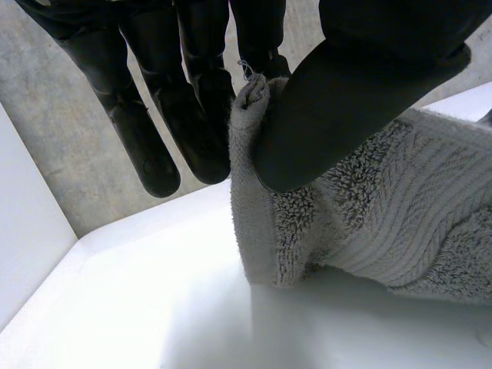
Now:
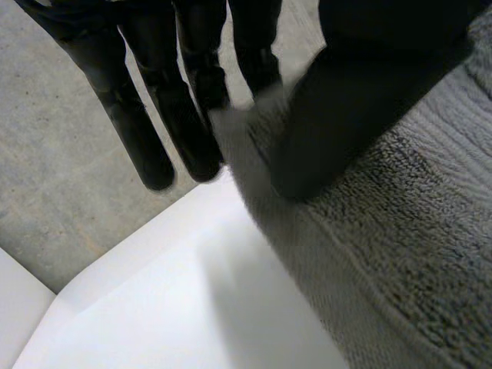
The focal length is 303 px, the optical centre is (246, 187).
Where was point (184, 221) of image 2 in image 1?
[187, 211]
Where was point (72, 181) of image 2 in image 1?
[114, 161]
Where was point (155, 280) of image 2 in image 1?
[161, 242]
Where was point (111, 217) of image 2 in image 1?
[134, 194]
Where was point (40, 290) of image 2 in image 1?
[69, 233]
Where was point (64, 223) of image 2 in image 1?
[99, 189]
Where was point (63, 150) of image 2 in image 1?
[115, 137]
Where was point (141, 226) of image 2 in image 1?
[153, 206]
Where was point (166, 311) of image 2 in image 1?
[166, 259]
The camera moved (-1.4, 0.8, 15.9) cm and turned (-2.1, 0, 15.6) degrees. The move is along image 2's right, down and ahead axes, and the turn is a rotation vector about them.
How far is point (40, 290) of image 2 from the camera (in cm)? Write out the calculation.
Same point in image 1: (69, 233)
Lens distortion: small
With the camera's turn undone = (69, 233) rotated by (2.1, 0, -15.6) degrees = (88, 267)
Disparity in x = 88 - 40 = 48 px
Pixels from centre = 88 - 246 = -158 px
Depth = (focal length * move right - pixels from centre * move ahead) / disparity = (303 * (-1.4) - (-158) * 15.9) / 48 = (-424.2 - (-2512.2)) / 48 = 2088 / 48 = 43.5 cm
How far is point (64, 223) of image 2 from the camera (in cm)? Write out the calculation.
Same point in image 1: (99, 189)
Lens distortion: small
With the camera's turn undone = (99, 189) rotated by (2.1, 0, -15.6) degrees = (104, 217)
Disparity in x = 104 - 64 = 40 px
Pixels from centre = 104 - 246 = -142 px
Depth = (focal length * move right - pixels from centre * move ahead) / disparity = (303 * (-1.4) - (-142) * 15.9) / 40 = (-424.2 - (-2257.8)) / 40 = 1833.6 / 40 = 45.8 cm
